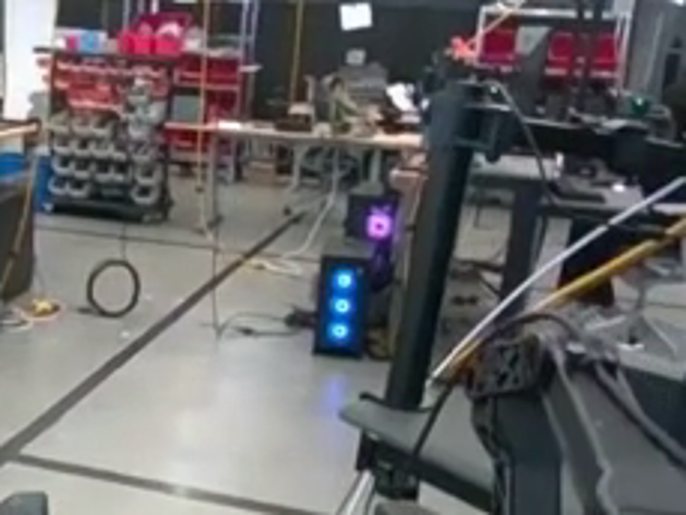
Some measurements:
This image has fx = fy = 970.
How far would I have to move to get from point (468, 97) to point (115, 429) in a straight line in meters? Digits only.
2.57
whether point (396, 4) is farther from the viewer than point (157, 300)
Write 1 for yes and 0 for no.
1
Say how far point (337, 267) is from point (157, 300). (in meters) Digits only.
1.00
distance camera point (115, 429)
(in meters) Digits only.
3.42
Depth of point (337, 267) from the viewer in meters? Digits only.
4.65
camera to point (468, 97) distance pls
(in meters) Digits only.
1.18
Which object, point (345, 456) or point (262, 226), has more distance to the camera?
point (262, 226)
